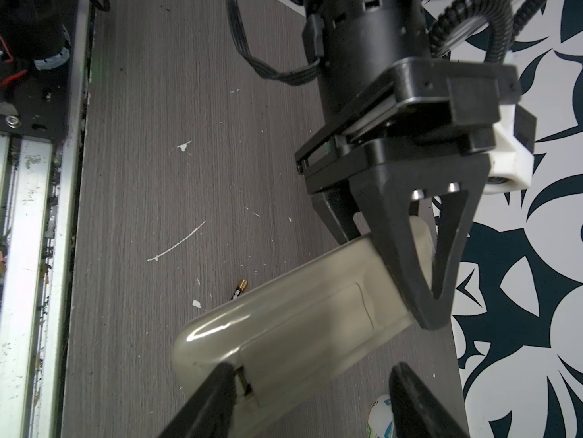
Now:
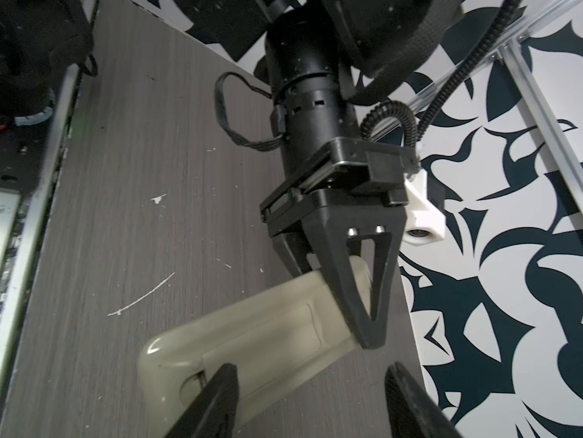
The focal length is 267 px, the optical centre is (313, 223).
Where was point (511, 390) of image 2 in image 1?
[547, 344]
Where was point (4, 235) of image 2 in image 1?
[44, 184]
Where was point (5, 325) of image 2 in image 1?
[58, 268]
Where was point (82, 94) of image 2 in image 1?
[97, 32]
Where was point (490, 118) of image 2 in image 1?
[564, 37]
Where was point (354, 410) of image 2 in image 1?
[381, 353]
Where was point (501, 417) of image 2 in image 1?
[532, 369]
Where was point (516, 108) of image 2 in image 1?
out of view
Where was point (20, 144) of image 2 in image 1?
[43, 91]
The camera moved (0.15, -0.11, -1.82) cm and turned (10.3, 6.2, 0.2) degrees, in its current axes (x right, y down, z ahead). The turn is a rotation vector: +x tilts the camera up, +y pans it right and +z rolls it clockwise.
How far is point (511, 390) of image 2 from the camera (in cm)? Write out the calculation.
Same point in image 1: (547, 344)
Lens distortion: small, but non-square pixels can throw off triangulation
Estimated depth ~ 55.8 cm
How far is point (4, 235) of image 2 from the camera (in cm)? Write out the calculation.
Same point in image 1: (44, 184)
Lens distortion: small
With the camera's turn undone = (44, 184) rotated by (-10.3, -6.2, -0.2) degrees = (-18, 232)
Disparity in x = -18 - 4 = -22 px
Pixels from centre = -18 - 313 = -331 px
Depth = (focal length * move right - pixels from centre * move ahead) / disparity = (267 * 0.15 - (-331) * (-1.82)) / (-22) = (40.05 - 602.42) / (-22) = -562.37 / (-22) = 25.6 cm
